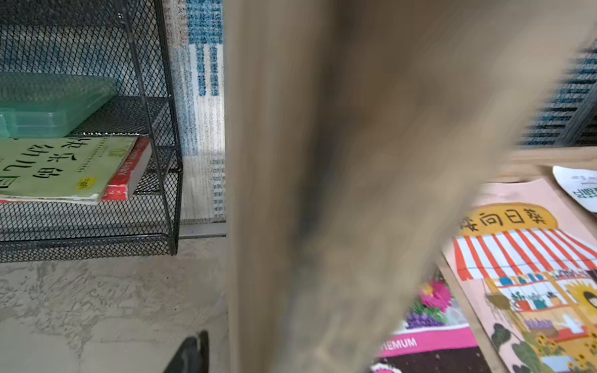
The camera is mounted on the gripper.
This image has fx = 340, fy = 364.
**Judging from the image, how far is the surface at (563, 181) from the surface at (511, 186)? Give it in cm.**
4.8 centimeters

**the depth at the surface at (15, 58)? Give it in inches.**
12.3 inches

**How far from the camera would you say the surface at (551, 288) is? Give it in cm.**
22.2 centimeters

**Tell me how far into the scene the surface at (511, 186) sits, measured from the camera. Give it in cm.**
28.2 centimeters

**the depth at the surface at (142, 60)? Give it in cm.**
32.2 centimeters

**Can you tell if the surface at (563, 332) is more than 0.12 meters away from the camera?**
Yes

